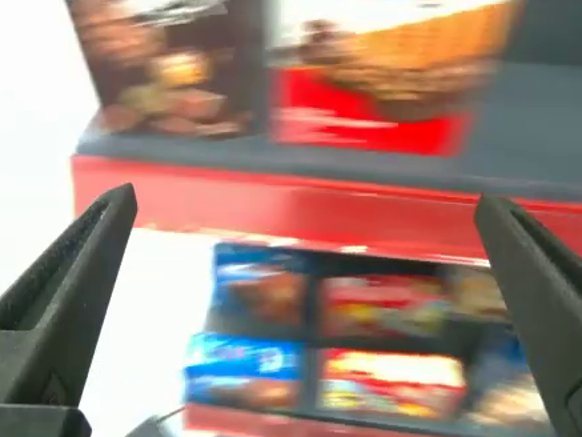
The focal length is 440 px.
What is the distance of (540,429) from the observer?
1.727 ft

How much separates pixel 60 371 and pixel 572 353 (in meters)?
0.098

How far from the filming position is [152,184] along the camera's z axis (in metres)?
0.257

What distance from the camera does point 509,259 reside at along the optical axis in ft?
0.362

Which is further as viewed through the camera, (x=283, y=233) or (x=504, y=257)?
(x=283, y=233)

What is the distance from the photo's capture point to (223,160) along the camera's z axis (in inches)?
10.05

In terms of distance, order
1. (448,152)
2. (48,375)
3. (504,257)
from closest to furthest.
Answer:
(48,375) → (504,257) → (448,152)

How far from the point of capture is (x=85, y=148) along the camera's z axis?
0.260 metres

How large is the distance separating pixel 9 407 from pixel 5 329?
0.020 metres

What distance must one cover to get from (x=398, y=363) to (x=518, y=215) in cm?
42.8

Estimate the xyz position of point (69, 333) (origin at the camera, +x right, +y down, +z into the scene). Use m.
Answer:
(-0.044, 0.023, 0.084)

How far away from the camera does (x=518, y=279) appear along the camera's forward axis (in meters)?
0.106

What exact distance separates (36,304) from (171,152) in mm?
186

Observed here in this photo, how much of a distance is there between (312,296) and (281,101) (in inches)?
14.36

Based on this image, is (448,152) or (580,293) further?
(448,152)

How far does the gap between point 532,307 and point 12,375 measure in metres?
0.104

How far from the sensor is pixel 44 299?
8.5 centimetres

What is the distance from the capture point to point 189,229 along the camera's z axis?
0.876 ft

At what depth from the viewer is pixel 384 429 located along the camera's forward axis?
0.529 metres

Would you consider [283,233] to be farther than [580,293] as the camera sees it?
Yes

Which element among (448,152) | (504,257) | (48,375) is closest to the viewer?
(48,375)

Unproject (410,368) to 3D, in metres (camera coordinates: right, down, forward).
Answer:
(0.136, 0.170, 0.500)

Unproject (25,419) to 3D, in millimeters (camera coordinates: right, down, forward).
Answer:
(-39, 29, 61)
